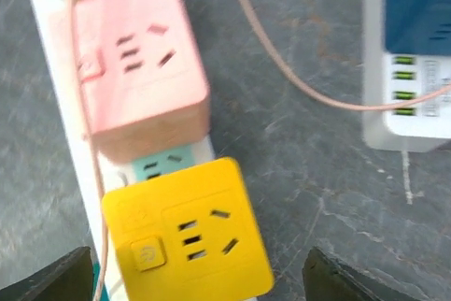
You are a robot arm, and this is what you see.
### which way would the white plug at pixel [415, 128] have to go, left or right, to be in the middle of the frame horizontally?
left

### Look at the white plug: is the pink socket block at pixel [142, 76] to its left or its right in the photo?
left

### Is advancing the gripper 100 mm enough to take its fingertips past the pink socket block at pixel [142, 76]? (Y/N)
Y

